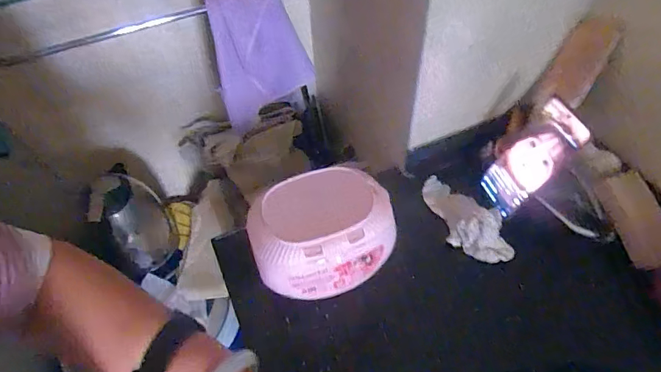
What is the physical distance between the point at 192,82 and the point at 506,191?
557 mm

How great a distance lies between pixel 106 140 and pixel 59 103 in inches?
4.01

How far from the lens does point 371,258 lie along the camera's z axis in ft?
1.617

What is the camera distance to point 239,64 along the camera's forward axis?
753 mm

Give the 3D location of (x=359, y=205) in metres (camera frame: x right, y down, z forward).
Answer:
(0.031, 0.022, 0.476)

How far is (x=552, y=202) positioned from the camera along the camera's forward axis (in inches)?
23.07

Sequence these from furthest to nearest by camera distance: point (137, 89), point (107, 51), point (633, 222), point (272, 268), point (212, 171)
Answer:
point (212, 171) > point (137, 89) > point (107, 51) > point (633, 222) > point (272, 268)

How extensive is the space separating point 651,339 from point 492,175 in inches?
10.64

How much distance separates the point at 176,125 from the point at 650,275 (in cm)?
78.9

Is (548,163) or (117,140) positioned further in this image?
(117,140)

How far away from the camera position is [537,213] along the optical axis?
1.944 ft

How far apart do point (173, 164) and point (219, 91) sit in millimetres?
194

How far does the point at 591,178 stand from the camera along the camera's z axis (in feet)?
1.862

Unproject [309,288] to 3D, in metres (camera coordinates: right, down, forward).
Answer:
(-0.026, 0.119, 0.497)

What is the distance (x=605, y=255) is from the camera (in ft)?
1.811

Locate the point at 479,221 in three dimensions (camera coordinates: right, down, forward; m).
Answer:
(0.193, 0.046, 0.561)

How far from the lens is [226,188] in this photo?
3.031 ft

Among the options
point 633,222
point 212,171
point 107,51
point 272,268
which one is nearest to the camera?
point 272,268

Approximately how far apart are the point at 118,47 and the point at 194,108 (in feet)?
0.543

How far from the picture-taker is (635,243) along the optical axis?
539 millimetres

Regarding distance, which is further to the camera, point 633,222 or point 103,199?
point 103,199

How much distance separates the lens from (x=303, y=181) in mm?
499

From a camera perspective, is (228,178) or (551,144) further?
(228,178)
